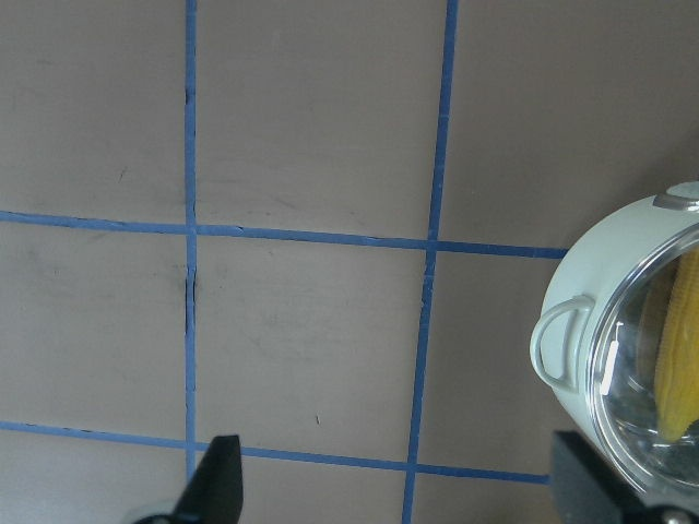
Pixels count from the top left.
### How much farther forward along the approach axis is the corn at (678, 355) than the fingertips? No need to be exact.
Approx. 10 inches

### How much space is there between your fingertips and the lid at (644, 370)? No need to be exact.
Approx. 15 inches

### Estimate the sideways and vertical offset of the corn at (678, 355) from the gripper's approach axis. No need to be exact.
Right by 10 inches; down by 2 inches

